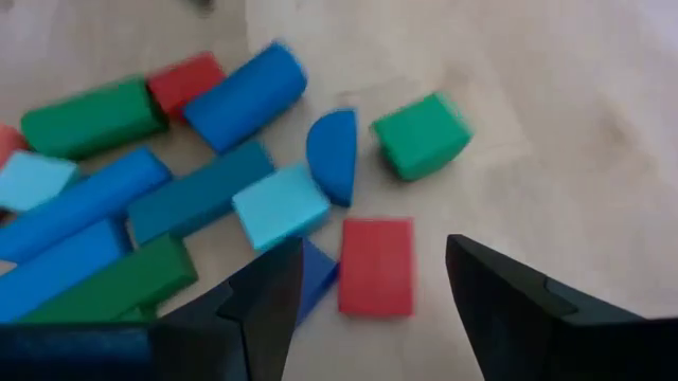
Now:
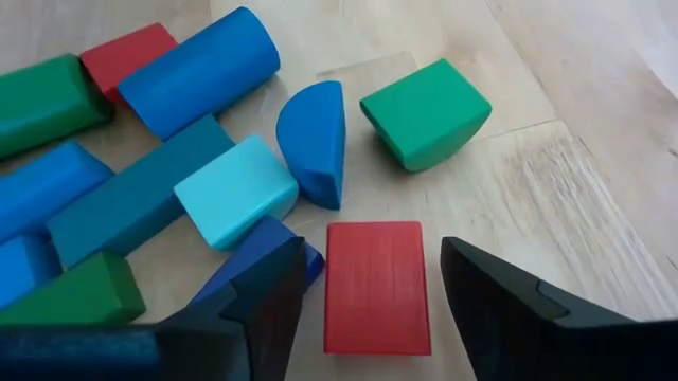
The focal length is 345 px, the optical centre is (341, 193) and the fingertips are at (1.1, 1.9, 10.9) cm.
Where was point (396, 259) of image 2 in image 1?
[393, 247]
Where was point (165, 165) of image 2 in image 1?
[222, 175]
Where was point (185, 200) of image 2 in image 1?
[241, 209]
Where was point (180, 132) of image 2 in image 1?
[234, 150]
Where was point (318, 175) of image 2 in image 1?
[337, 184]
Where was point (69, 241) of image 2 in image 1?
[142, 225]
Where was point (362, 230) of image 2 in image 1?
[369, 224]
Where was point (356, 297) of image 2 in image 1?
[363, 274]
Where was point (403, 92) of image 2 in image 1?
[403, 120]
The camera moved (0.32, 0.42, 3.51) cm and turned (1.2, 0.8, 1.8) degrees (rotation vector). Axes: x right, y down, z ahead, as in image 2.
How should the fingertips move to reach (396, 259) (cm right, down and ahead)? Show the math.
In image 1: (393, 247)
Lens distortion: small
Without the rotation = (393, 247) rotated by (-1.2, -0.8, -1.8) degrees = (390, 253)
Parallax in x = 390 - 396 = -6 px, too small to triangulate
Depth ≈ 9.8 cm
Right of the camera = (x - centre x) × depth / focal length = (396 - 341) × 9.8 / 345 = 1.6 cm
Down from the camera = (y - centre y) × depth / focal length = (259 - 193) × 9.8 / 345 = 1.9 cm
Offset = (right, down, depth) - fingertips = (1.6, 1.9, 9.8) - (1.1, 1.9, 10.9) = (0.5, 0.0, -1.1) cm
Between the fingers? yes
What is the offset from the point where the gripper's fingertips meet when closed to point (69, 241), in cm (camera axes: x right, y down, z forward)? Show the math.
In image 1: (142, 225)
Lens distortion: small
Without the rotation = (142, 225) rotated by (-1.2, -0.8, -1.8) degrees = (136, 239)
Parallax in x = 136 - 69 = 67 px
Pixels from centre = 136 - 341 = -205 px
Depth = (focal length × move right - pixels from centre × move ahead) / parallax = (345 × 0.32 - (-205) × 3.51) / 67 = (110.4 - (-719.55)) / 67 = 829.95 / 67 = 12.4 cm
Right of the camera = (x - centre x) × depth / focal length = (69 - 341) × 12.4 / 345 = -9.8 cm
Down from the camera = (y - centre y) × depth / focal length = (241 - 193) × 12.4 / 345 = 1.7 cm
Offset = (right, down, depth) - fingertips = (-9.8, 1.7, 12.4) - (1.1, 1.9, 10.9) = (-10.9, -0.2, 1.5) cm
Between the fingers? no
